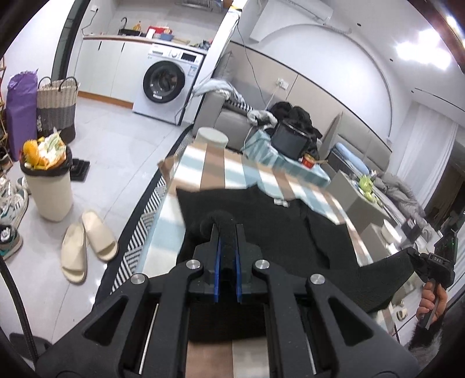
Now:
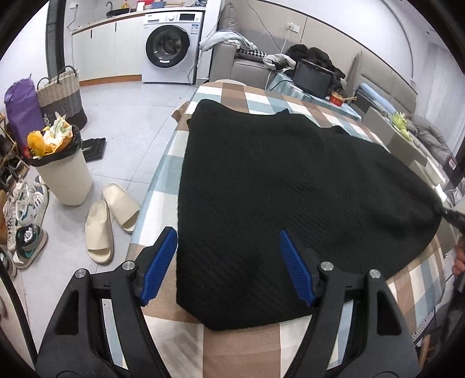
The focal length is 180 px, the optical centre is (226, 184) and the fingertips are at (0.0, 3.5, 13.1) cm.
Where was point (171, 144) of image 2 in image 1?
[162, 206]
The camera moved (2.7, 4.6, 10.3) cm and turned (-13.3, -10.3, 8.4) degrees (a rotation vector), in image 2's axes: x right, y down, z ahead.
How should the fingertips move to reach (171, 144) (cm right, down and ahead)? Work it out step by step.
Same point in image 1: (162, 206)
Lens distortion: too large to triangulate
Estimated depth ≈ 29.4 cm
Right of the camera ≈ -9.5 cm
Down from the camera ≈ -7.0 cm
Offset = (right, down, depth) - fingertips = (-9.5, -7.0, 29.4) - (0.0, 3.5, 13.1) = (-9.5, -10.5, 16.3) cm
Between the fingers? no
